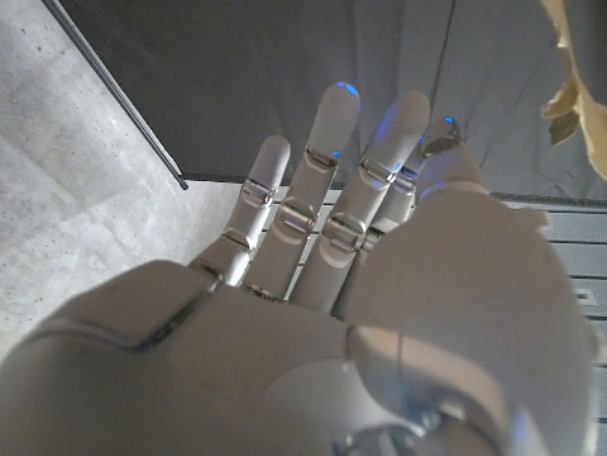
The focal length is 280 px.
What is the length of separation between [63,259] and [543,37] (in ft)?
3.70

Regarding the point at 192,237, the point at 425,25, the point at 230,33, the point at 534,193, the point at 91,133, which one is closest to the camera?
the point at 425,25

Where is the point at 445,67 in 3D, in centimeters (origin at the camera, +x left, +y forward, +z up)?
(-28.8, 55.1, 29.7)

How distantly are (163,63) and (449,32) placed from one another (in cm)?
60.7

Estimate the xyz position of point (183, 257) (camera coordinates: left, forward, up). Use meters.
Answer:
(0.496, 1.236, -0.118)

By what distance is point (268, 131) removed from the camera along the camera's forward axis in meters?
0.77

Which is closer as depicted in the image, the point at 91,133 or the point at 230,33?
the point at 230,33

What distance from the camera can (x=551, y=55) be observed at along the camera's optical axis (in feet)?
1.64

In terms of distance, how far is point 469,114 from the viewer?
614 millimetres

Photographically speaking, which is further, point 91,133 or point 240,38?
point 91,133

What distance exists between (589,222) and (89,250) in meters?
2.13

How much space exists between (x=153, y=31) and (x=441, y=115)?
640 millimetres

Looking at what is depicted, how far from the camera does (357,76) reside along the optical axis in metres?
0.60

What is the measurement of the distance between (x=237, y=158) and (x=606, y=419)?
5.571 feet

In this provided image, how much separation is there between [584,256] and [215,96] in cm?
176.0

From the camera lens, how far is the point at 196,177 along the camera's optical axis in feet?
3.24

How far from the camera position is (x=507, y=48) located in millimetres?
507

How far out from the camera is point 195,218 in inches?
52.15

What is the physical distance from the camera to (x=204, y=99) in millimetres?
734

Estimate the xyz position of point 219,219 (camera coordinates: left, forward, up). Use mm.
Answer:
(441, 1556, 38)

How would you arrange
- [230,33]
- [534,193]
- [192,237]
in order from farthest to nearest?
[192,237]
[534,193]
[230,33]

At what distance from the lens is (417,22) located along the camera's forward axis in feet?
1.65

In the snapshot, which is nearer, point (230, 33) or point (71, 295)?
point (230, 33)
